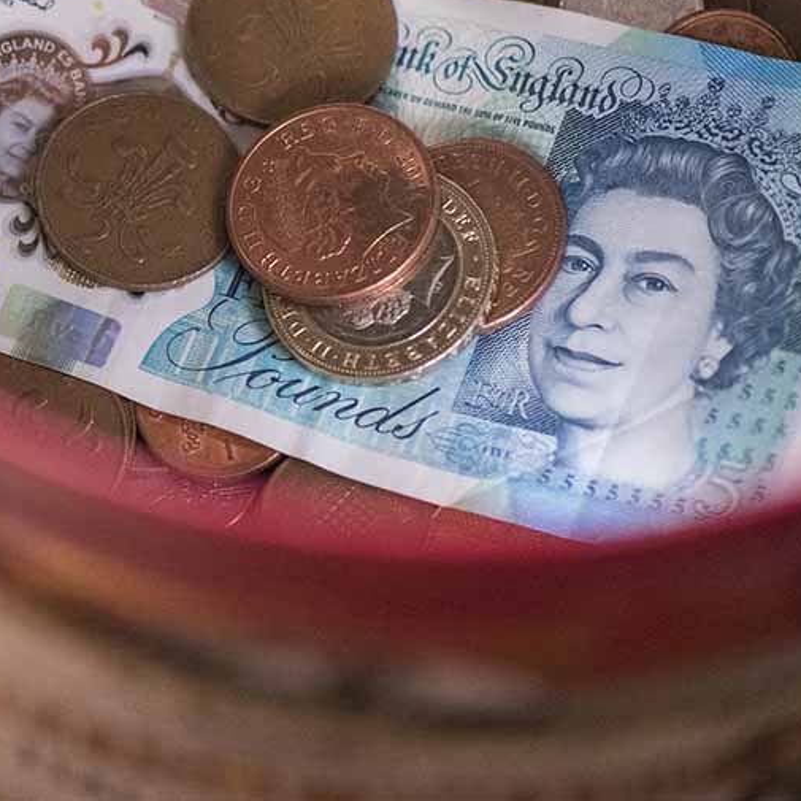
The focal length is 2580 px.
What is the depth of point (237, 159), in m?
0.33
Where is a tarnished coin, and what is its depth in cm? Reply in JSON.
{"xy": [405, 310], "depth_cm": 31.6}
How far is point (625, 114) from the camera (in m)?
0.33
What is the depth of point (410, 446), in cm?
31.8
